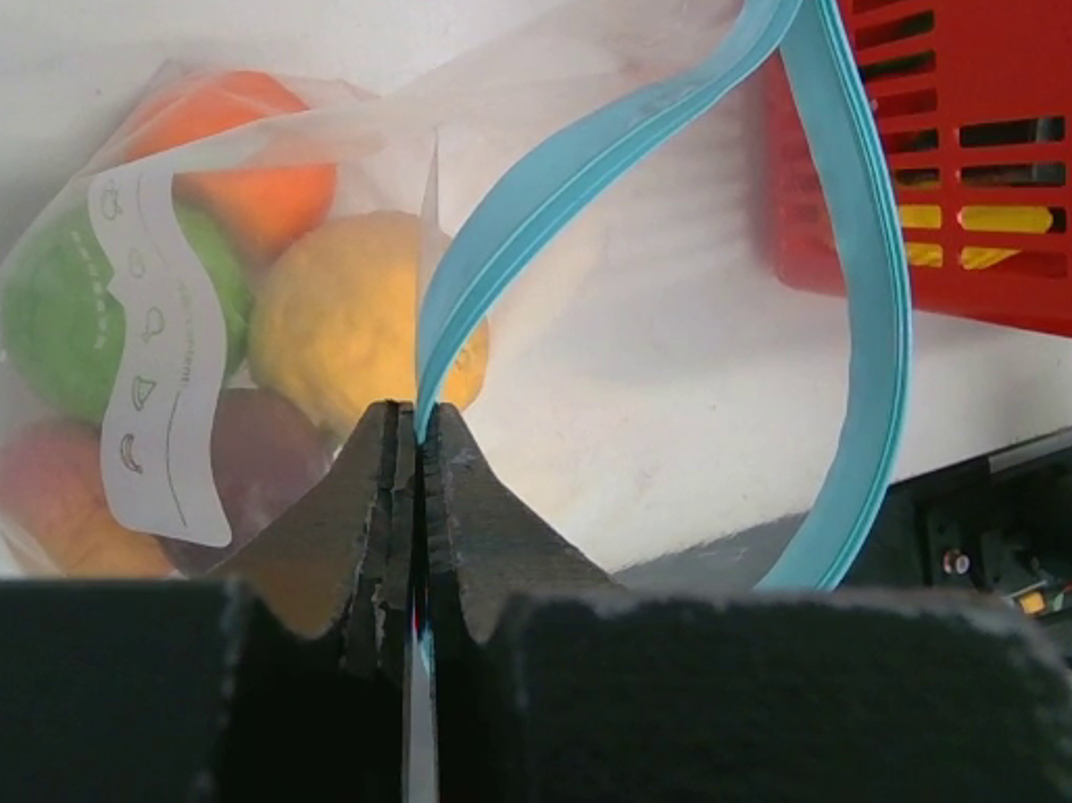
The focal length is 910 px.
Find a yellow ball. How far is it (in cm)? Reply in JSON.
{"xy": [336, 311], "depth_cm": 26.5}
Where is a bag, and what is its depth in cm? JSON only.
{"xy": [564, 270], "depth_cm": 40.3}
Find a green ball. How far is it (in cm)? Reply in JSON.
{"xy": [65, 322], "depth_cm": 26.3}
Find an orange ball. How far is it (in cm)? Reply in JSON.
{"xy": [268, 203], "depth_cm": 28.6}
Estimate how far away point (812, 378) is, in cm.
45.3
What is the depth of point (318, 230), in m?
0.288
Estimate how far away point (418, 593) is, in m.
0.106
